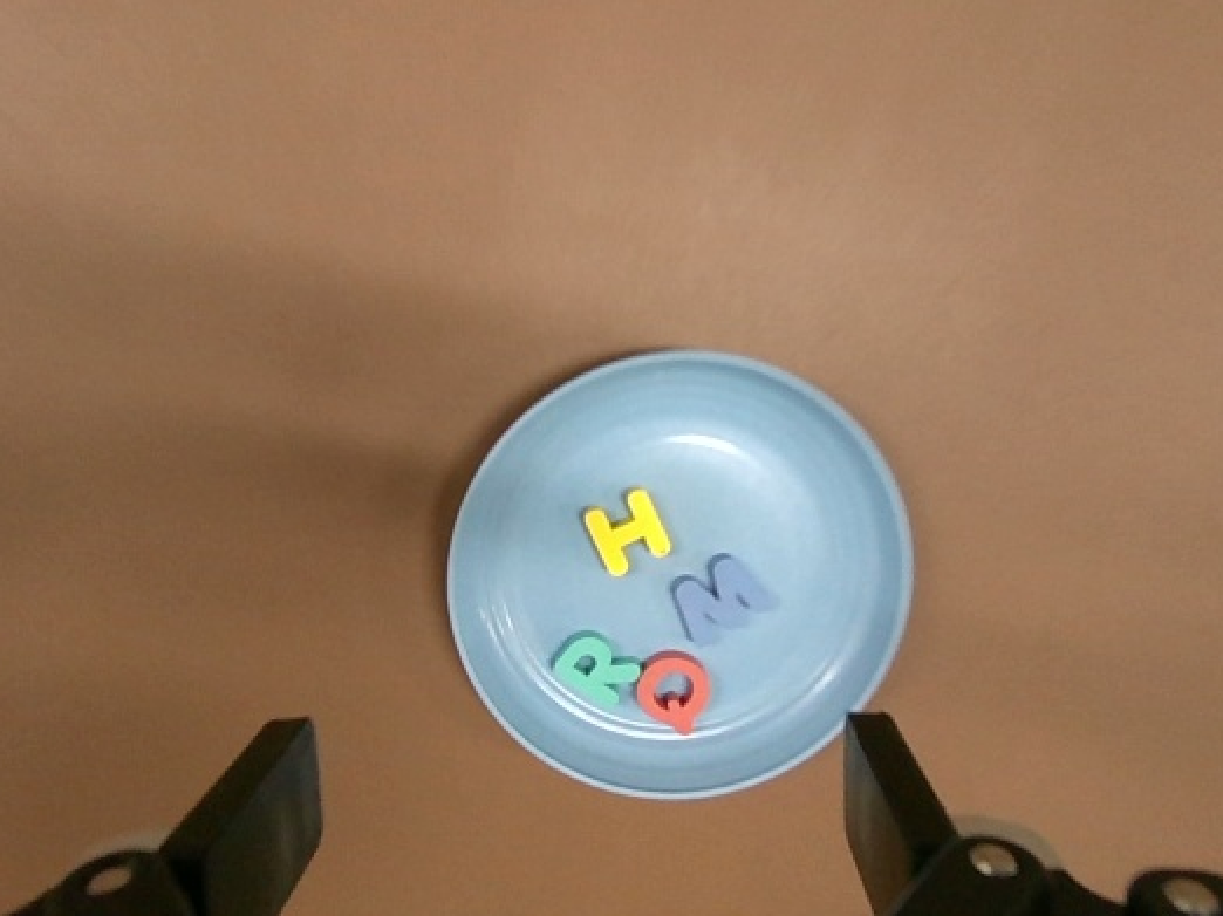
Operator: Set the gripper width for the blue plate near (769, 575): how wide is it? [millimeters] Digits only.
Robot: 196
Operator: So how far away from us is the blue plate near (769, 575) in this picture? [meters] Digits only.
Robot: 0.402
